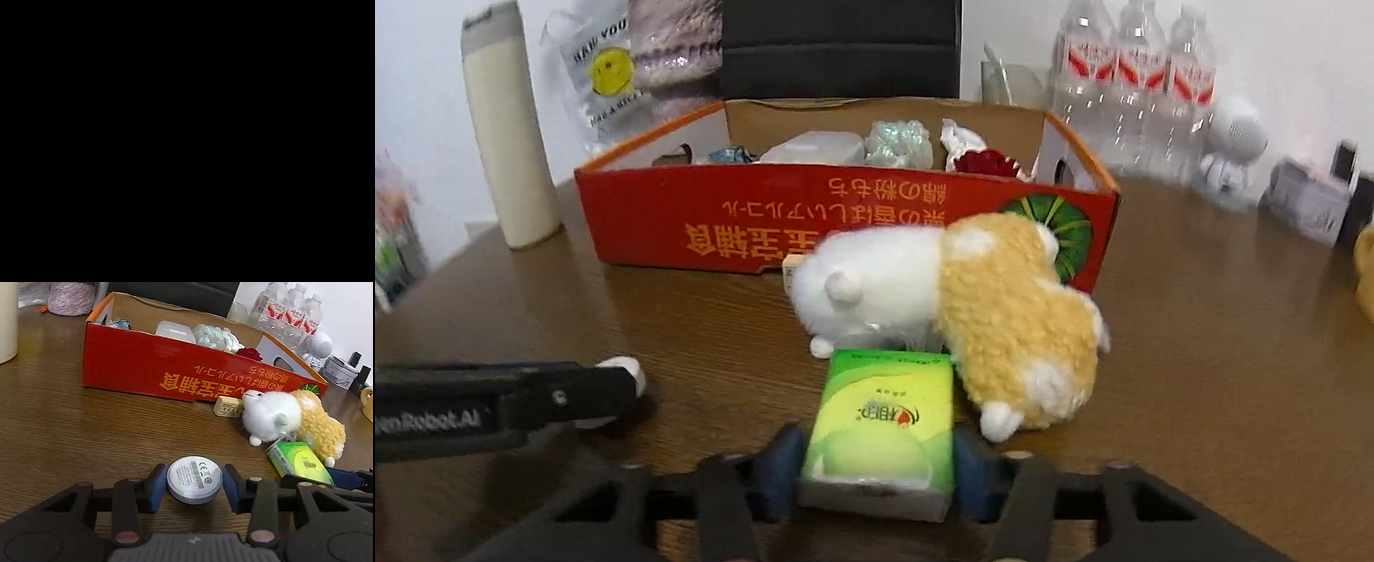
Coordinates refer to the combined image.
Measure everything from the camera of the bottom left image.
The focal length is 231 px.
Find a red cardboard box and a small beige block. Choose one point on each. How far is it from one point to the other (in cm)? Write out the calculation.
Red cardboard box: at (166, 369), depth ~ 23.3 cm
Small beige block: at (228, 406), depth ~ 26.1 cm
Offset across the image ~ 7.7 cm
Depth offset = 26.1 - 23.3 = 2.8 cm
Straight-line distance = sqrt(offset across the image**2 + depth offset**2) = sqrt(7.7**2 + 2.8**2) = 8.2 cm
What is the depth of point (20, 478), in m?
0.12
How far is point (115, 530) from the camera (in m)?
0.06
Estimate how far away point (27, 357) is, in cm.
23.8
